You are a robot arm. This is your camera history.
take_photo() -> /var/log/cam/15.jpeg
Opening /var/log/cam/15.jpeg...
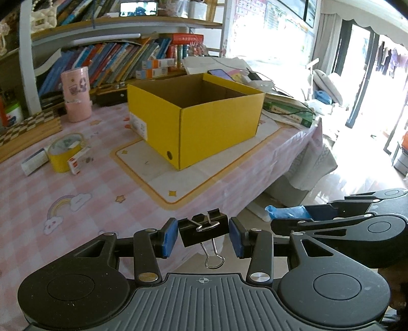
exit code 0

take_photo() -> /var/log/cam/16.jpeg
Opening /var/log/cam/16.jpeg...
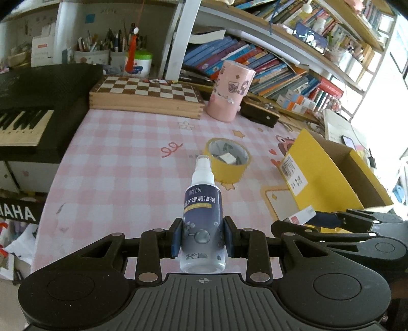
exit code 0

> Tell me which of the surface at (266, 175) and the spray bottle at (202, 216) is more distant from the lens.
The surface at (266, 175).
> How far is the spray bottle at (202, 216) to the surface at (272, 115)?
21.1 in.
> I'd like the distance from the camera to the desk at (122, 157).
12.2 in.
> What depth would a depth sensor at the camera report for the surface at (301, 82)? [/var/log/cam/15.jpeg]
80.2 in.
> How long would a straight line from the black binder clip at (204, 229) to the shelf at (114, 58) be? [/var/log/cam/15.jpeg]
31.8 in.
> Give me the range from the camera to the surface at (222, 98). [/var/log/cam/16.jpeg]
18.6 in.
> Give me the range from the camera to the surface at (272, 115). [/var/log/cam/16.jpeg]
22.4 in.
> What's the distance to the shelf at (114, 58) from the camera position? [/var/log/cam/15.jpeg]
24.4 in.
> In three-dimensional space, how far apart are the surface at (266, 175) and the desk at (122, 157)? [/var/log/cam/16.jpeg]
11.4 in.
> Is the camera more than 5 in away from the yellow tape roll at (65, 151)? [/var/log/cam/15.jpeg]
Yes.
